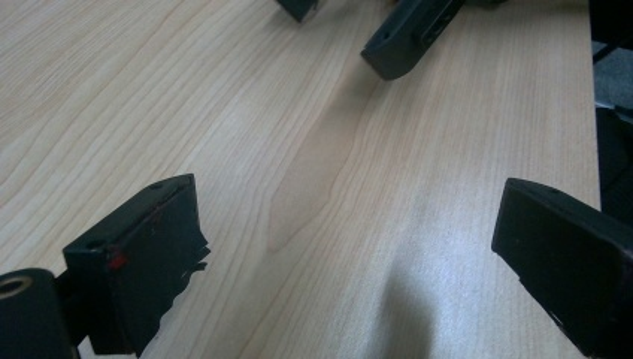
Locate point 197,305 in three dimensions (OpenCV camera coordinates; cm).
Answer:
(-4.2, 4.5, 11.5)

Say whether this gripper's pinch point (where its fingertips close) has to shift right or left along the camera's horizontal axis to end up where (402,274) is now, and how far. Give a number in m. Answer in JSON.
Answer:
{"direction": "right", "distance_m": 0.024}

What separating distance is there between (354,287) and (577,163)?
128mm

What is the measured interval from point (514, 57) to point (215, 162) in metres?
0.187

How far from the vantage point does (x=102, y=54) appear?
180 mm

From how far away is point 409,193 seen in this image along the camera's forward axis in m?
0.144

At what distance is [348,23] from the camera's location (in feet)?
0.678

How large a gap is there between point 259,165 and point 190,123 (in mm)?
42

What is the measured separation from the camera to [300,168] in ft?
0.485

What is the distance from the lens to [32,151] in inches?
5.70

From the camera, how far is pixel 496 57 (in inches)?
7.75

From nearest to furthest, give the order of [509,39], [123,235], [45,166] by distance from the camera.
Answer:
1. [123,235]
2. [45,166]
3. [509,39]

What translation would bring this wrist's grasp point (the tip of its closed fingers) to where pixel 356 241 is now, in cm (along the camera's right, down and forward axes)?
(0.6, 1.7, 1.7)

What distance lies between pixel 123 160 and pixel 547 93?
22.5 cm

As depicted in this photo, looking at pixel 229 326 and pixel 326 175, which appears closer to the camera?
pixel 229 326

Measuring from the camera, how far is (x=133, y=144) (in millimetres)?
150

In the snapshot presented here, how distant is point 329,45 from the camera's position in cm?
19.4

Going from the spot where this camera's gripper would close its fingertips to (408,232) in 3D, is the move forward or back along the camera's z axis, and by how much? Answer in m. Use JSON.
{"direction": "forward", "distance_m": 0.021}

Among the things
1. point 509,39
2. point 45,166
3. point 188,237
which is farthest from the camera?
point 509,39

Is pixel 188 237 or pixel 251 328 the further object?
pixel 251 328

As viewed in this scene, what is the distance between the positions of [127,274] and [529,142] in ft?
0.589

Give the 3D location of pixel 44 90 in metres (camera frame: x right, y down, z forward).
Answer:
(-0.139, -0.046, 0.164)

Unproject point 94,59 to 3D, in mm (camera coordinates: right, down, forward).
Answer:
(-123, -67, 178)

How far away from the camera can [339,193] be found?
0.142m

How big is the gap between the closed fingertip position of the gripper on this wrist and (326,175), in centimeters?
3.5

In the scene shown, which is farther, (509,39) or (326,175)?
(509,39)

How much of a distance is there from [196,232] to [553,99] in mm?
199
